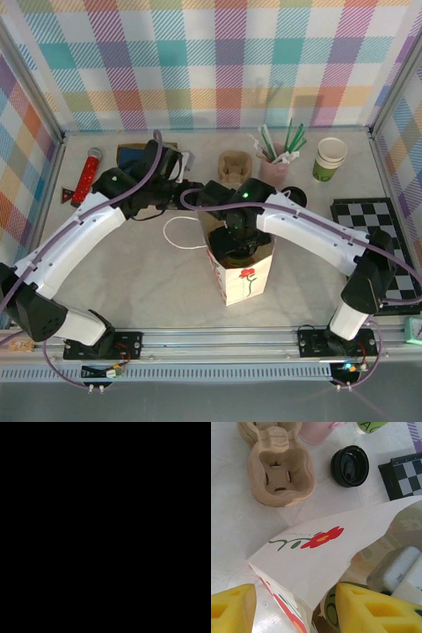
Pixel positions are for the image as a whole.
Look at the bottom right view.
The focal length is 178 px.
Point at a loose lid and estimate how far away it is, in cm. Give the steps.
Position in the image: (349, 466)
Endpoints: (349, 446), (349, 487)
Size in the image = 487 − 446 = 41 px
Actual size ≈ 8.8 cm
Distance from the camera = focal length × actual size ÷ size in the image = 178 × 8.8 ÷ 41 = 38.2 cm
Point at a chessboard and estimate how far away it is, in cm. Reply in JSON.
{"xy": [411, 473], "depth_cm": 47.5}
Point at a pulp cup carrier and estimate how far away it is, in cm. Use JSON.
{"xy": [281, 471], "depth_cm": 32.5}
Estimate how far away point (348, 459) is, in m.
0.408
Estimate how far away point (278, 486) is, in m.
0.320
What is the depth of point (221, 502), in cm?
32.1
